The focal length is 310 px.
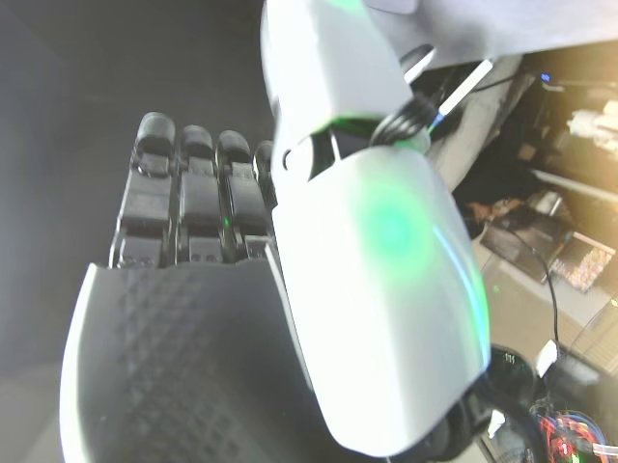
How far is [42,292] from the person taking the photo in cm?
55.5
